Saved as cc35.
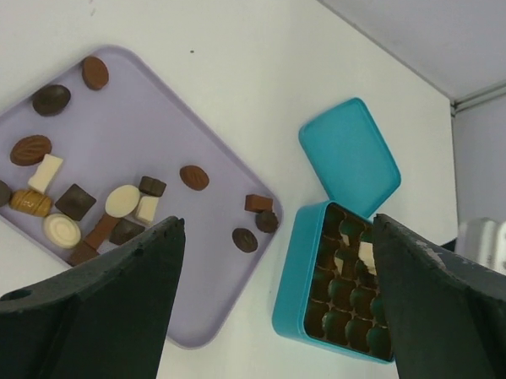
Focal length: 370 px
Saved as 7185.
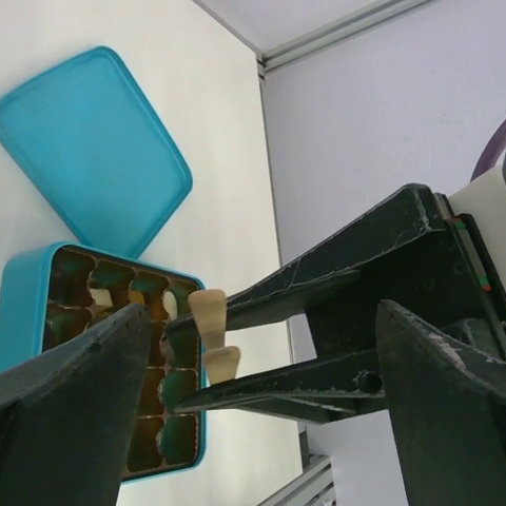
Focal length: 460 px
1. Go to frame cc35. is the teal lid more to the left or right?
Right
